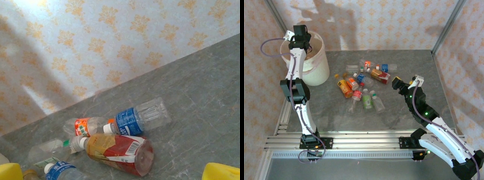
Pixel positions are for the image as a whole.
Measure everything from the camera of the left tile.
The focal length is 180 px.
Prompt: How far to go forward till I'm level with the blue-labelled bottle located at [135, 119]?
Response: 29 cm

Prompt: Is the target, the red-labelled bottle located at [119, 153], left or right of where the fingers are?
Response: Right

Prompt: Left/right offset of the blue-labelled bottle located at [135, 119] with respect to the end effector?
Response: 5 cm to the right

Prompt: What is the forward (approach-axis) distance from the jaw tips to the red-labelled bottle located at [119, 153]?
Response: 21 cm

